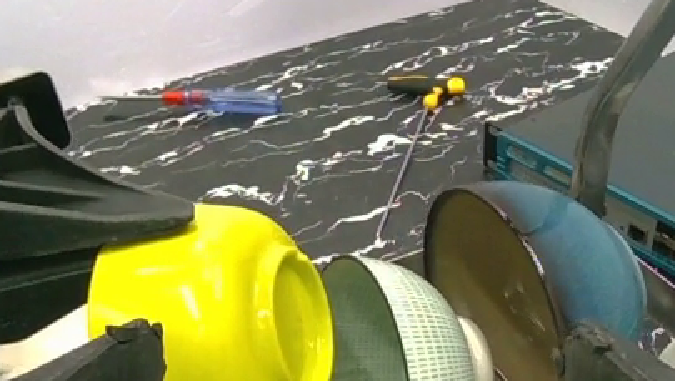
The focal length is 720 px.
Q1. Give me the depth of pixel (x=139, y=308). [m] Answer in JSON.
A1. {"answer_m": 0.233}

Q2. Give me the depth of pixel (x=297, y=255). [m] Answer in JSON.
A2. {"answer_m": 0.278}

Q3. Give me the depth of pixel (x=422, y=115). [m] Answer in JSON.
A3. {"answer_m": 0.695}

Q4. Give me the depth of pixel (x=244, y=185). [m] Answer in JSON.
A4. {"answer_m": 0.619}

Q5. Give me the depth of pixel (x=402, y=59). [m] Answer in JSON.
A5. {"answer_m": 0.812}

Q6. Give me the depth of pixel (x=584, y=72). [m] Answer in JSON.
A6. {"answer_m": 0.745}

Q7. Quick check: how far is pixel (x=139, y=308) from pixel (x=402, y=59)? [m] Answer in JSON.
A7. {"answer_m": 0.622}

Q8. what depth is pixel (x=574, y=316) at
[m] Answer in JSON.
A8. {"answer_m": 0.272}

